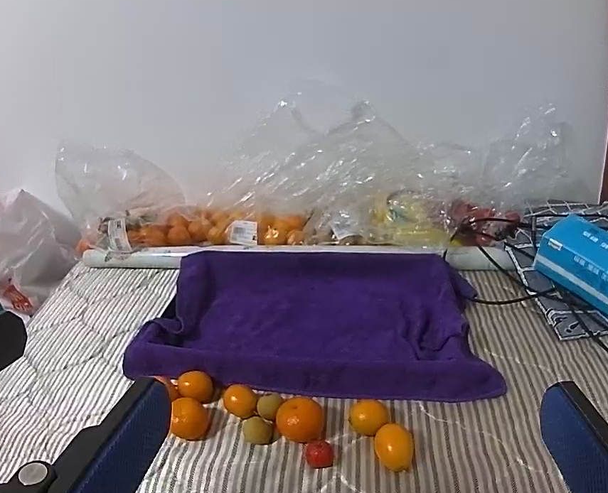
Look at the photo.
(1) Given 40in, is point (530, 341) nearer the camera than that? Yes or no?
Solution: Yes.
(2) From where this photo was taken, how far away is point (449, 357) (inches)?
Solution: 15.5in.
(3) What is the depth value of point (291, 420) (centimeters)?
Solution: 35.5cm.
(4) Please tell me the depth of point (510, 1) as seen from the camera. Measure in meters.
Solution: 0.562m.
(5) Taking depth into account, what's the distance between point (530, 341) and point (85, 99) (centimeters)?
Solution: 81.1cm.
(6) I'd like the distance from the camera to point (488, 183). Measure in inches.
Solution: 24.8in.
